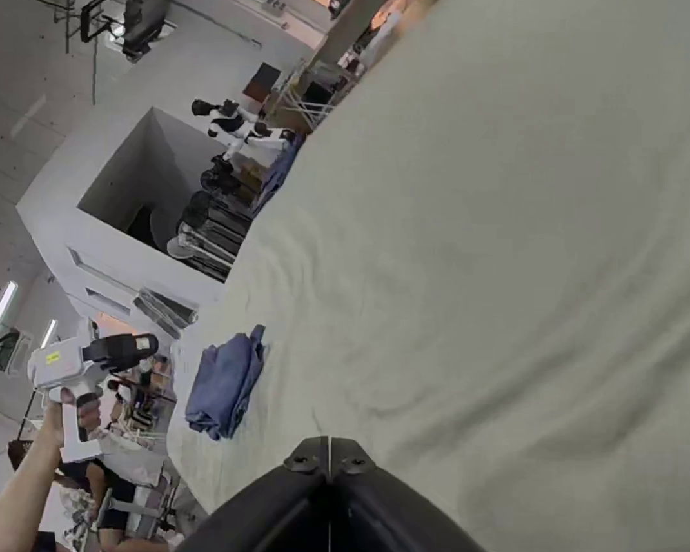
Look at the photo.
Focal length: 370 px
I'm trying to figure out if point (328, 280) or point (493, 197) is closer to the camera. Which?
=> Point (493, 197).
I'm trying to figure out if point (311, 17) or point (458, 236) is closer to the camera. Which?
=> Point (458, 236).
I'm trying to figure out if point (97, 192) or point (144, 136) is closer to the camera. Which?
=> Point (97, 192).
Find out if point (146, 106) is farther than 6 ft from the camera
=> Yes.
